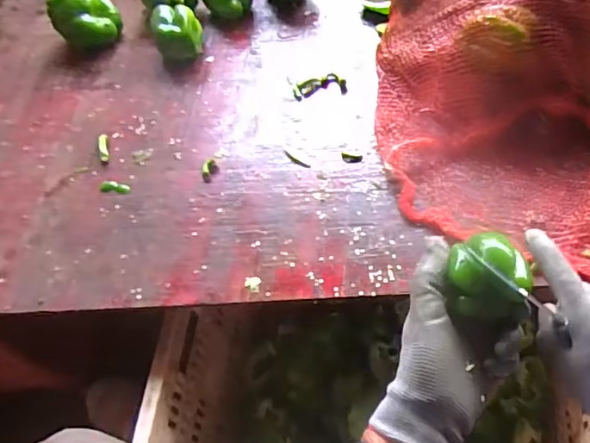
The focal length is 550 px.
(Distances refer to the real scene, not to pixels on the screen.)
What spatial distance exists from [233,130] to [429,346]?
507mm

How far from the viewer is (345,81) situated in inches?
31.20

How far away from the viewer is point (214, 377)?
806mm

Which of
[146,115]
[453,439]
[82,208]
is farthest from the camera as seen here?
[146,115]

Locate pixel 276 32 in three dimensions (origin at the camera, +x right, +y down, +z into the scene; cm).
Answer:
(-1.9, -29.1, 89.2)

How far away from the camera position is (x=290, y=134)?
2.480 ft

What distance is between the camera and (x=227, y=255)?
2.200 feet

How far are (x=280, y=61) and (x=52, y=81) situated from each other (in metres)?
0.334

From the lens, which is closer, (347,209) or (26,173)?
(347,209)

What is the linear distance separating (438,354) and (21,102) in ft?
2.496

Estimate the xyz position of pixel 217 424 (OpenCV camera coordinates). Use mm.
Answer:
(-100, 284, 794)

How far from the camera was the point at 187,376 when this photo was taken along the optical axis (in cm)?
76.5

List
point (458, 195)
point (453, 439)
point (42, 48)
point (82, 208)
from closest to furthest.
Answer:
1. point (453, 439)
2. point (458, 195)
3. point (82, 208)
4. point (42, 48)

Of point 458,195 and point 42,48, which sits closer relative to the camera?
point 458,195

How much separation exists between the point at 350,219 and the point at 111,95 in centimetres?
42.9

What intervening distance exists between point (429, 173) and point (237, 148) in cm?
25.6

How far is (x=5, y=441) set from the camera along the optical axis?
96.2cm

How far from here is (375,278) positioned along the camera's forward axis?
60.4 cm

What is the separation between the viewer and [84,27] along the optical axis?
87.7 cm

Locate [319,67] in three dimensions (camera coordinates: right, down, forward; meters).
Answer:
(0.043, -0.221, 0.818)

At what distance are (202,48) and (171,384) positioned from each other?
492 millimetres

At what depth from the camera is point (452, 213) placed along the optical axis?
2.079 ft

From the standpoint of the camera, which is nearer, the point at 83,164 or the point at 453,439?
the point at 453,439
